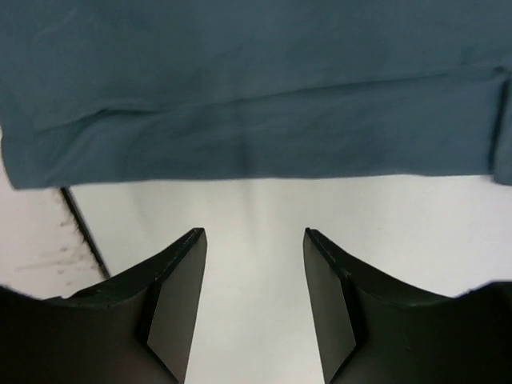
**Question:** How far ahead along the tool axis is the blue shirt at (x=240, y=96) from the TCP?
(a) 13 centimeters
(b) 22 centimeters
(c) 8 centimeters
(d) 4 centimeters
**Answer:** a

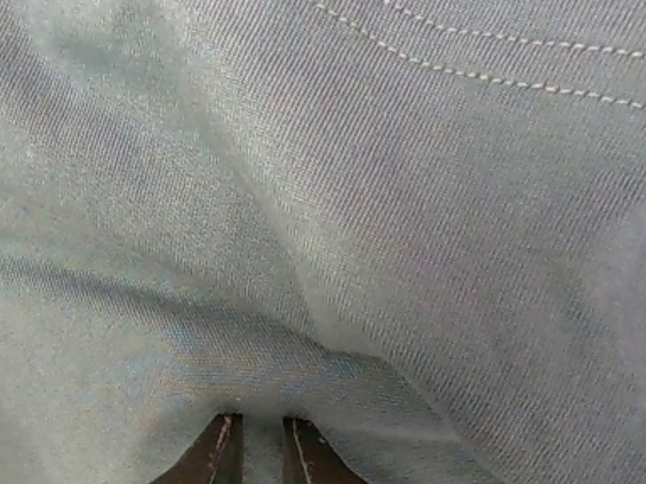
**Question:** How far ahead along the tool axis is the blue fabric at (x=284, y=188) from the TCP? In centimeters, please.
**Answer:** 2 centimeters

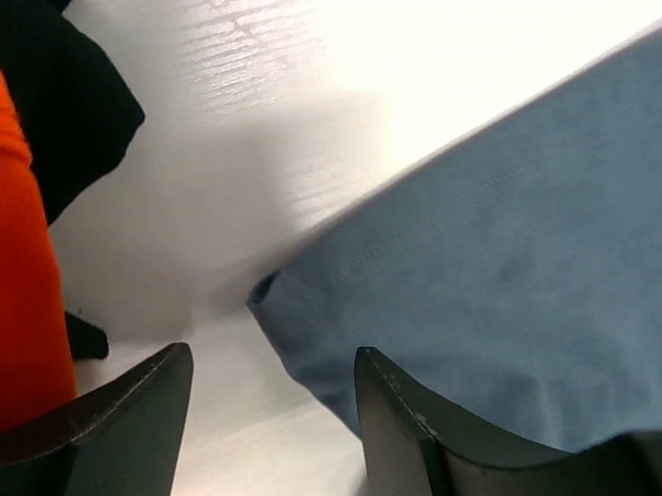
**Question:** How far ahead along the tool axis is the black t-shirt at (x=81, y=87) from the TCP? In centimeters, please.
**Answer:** 1 centimeter

